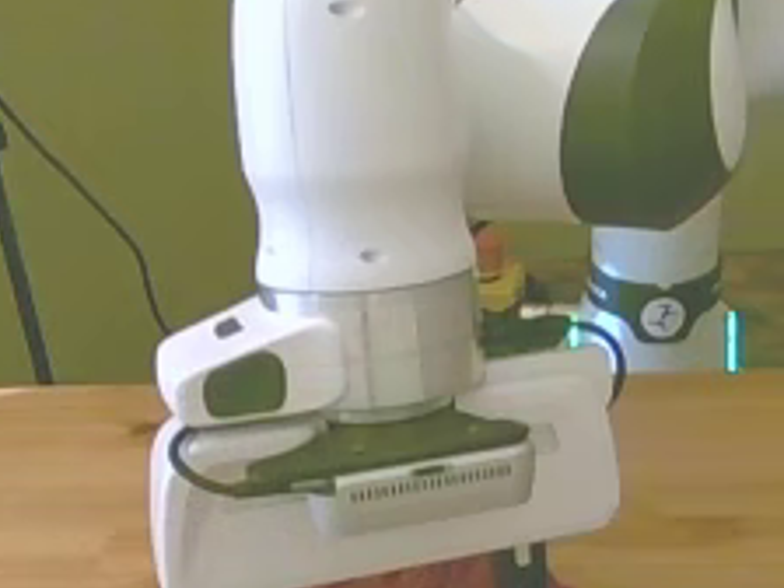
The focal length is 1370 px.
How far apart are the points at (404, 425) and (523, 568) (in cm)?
9.8
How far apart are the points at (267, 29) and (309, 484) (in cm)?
17.4
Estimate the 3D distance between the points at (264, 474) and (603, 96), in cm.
19.7
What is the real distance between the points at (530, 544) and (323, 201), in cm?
18.1
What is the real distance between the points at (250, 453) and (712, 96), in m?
0.224
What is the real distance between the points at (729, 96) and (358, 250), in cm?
15.8
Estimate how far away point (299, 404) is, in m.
0.518
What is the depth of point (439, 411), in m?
0.546
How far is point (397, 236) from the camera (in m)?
0.502
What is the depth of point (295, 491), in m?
0.547
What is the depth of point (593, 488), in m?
0.586
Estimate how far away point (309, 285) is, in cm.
51.7
